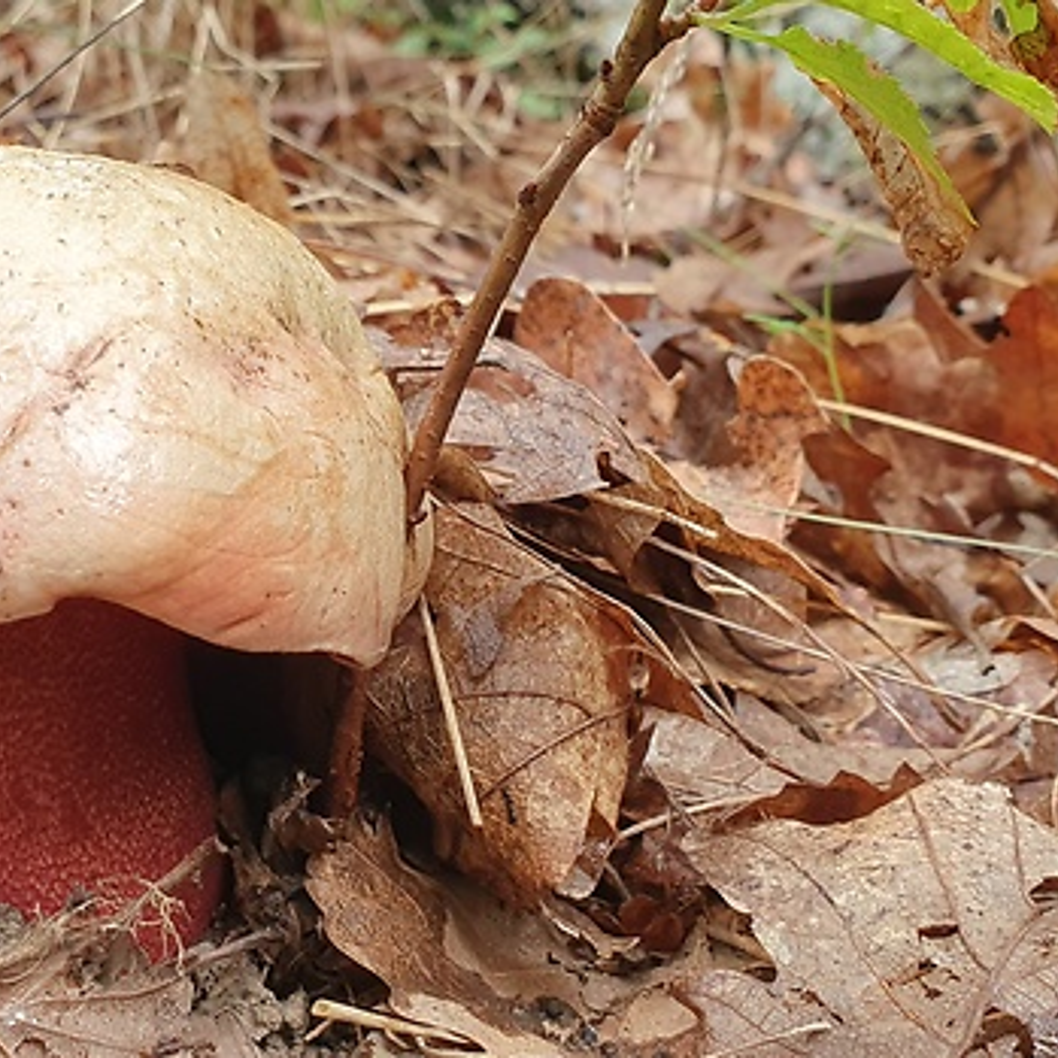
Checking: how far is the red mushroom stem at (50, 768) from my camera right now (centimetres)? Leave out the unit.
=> 41.3
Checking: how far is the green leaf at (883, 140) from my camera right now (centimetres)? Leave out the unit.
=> 35.9
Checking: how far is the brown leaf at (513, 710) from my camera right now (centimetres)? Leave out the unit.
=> 43.4
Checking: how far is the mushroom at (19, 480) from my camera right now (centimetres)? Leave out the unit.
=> 34.7
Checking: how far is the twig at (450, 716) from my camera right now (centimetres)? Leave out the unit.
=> 42.8
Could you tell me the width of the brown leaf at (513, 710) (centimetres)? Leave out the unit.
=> 4.7
